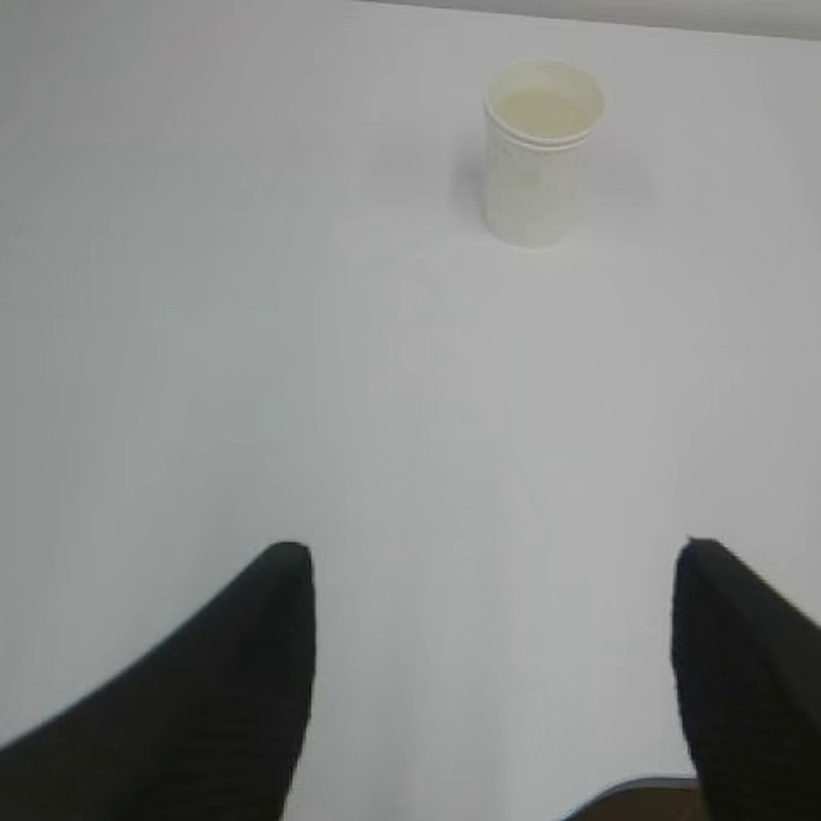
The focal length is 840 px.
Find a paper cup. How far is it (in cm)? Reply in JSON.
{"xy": [544, 106], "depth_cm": 48.2}
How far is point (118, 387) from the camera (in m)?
0.43
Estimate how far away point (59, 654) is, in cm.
34.8
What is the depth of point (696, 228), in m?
0.54
